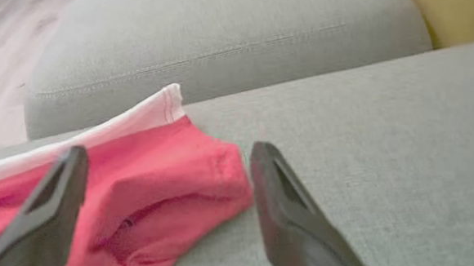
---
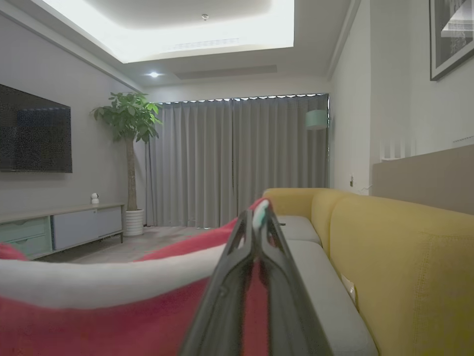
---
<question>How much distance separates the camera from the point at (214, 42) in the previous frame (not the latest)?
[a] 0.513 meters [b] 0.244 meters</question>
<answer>a</answer>
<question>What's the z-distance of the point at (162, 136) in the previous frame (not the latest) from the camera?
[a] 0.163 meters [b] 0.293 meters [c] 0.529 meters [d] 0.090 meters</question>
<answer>b</answer>
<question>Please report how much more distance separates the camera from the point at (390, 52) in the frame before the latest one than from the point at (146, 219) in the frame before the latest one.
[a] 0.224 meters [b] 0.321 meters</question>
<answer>b</answer>
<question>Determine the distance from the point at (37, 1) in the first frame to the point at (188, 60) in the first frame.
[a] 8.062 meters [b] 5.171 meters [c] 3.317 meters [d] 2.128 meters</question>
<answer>d</answer>
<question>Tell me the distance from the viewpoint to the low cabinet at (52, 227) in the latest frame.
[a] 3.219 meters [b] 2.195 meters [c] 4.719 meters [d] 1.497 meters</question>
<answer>b</answer>
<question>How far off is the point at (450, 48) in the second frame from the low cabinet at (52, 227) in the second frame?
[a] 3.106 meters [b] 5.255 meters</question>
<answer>a</answer>
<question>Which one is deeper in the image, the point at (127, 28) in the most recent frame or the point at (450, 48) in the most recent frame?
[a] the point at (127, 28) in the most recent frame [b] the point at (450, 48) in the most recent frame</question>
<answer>a</answer>
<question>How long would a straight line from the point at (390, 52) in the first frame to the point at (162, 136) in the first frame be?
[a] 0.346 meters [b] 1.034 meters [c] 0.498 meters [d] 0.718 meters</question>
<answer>a</answer>
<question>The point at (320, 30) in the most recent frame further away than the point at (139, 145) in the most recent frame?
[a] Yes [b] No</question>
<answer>b</answer>
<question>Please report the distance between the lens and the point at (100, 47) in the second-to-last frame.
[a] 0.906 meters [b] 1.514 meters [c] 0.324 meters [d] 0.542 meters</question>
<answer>d</answer>
